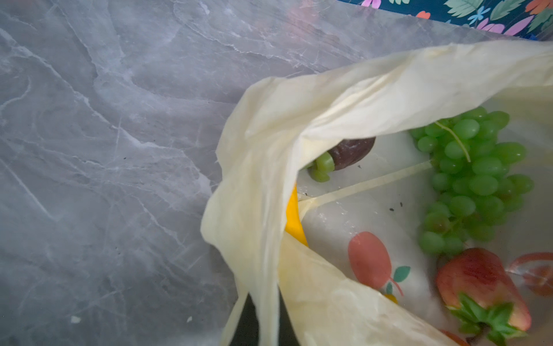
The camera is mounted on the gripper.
Question: How far away does pixel (x=68, y=189) sit from the point where this was shot? Answer in centimetres. Use a full sentence.
Answer: From the lens, pixel (x=68, y=189) is about 14.8 centimetres away.

Question: At what distance from the camera does pixel (x=124, y=334) appear? Answer in centimetres. Use a full sentence.
Answer: The range from the camera to pixel (x=124, y=334) is 12.4 centimetres.

Question: When you look at this picture and think about how far things are from the camera, which would you say is nearer, pixel (x=452, y=33) or pixel (x=167, y=333)? Use a full sentence.
Answer: Between pixel (x=452, y=33) and pixel (x=167, y=333), the one more in the foreground is pixel (x=167, y=333).

